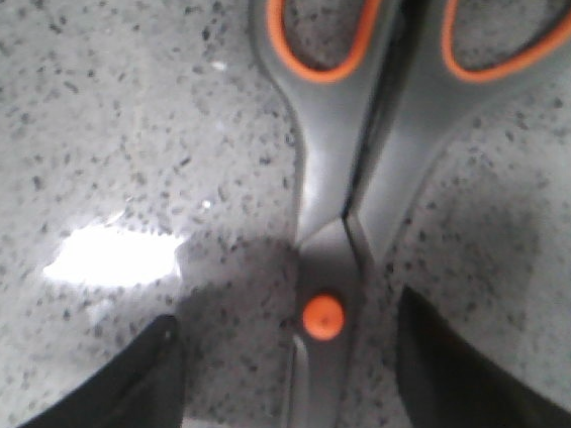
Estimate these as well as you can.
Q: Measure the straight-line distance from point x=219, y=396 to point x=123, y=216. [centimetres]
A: 5.4
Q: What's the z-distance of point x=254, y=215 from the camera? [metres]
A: 0.126
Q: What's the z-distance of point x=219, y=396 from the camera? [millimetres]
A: 133
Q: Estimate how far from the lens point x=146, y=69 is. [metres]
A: 0.122
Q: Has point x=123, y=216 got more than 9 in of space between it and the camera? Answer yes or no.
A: no
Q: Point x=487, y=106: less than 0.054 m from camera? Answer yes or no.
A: no
